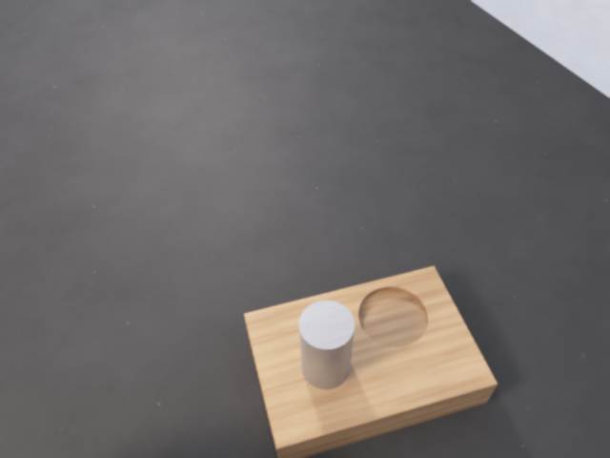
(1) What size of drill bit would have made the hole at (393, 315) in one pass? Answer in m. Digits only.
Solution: 0.039
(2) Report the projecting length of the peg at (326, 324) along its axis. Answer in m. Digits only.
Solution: 0.044
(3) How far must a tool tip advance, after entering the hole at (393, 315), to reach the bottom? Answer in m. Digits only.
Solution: 0.005
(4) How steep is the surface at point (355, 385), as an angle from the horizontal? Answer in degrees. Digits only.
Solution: 0
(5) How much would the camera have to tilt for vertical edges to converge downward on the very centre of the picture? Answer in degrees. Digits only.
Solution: 40
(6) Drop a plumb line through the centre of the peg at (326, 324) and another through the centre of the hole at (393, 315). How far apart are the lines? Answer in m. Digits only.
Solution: 0.049
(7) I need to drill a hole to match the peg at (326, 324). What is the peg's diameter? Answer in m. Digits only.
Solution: 0.026
